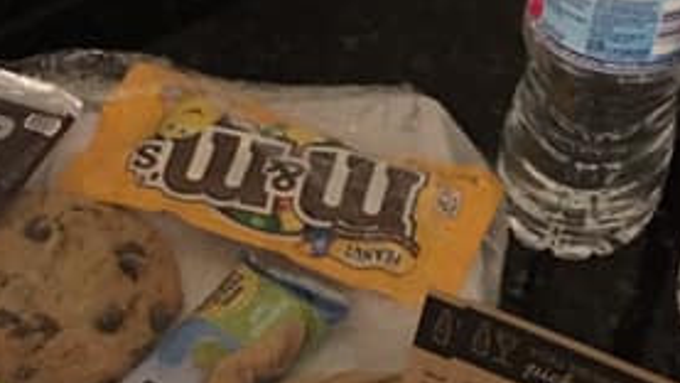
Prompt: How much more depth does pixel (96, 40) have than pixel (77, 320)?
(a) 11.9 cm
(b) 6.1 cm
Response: (a)

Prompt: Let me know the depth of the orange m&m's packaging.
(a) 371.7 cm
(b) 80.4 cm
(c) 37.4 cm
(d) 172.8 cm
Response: (b)

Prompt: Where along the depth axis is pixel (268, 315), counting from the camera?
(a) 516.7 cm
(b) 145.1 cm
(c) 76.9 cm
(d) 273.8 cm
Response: (c)

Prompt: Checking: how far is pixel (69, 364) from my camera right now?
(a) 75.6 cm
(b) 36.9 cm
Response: (a)

